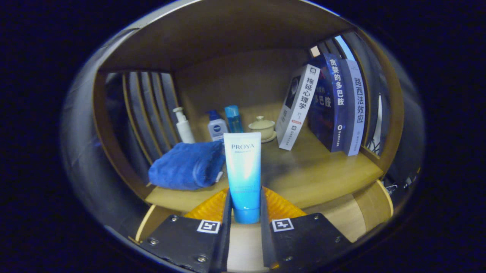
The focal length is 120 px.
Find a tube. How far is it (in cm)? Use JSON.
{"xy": [242, 142], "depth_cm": 11.4}
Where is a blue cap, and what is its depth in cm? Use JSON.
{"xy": [247, 216], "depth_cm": 10.5}
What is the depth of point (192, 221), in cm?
6.0
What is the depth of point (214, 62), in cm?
35.1
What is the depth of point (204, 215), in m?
0.077
